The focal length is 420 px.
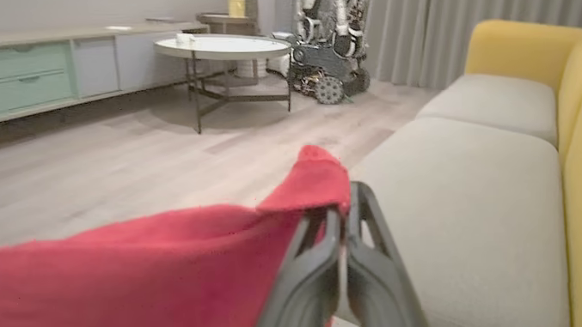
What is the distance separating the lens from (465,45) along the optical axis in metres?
3.326

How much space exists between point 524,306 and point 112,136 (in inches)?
84.71

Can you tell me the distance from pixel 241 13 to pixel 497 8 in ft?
6.417

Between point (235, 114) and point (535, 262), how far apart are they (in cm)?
219.3

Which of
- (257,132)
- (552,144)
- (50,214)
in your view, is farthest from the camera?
(257,132)

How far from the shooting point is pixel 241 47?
7.865 feet

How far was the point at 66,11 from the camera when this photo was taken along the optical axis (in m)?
2.555

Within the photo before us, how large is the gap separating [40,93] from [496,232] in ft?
7.250

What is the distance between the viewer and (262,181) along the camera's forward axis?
185.0 centimetres

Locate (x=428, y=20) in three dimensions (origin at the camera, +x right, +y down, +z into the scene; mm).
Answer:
(1145, -1198, 3424)

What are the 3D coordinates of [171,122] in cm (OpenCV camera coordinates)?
(-68.9, -24.0, 256.8)

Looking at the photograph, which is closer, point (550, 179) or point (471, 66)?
point (550, 179)

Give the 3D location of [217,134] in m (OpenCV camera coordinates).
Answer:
(-0.394, -0.159, 2.388)

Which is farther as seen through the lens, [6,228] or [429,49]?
[429,49]

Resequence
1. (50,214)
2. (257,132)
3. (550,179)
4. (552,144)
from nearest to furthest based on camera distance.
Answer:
(550,179)
(552,144)
(50,214)
(257,132)

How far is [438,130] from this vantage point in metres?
1.418

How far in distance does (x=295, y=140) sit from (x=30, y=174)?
120.2 centimetres

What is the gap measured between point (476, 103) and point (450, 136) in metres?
0.553

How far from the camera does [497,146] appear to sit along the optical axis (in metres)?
1.283

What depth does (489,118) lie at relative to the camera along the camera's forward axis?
1.598m

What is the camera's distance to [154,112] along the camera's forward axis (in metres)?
2.758

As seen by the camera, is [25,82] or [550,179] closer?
[550,179]

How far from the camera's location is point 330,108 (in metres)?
2.917
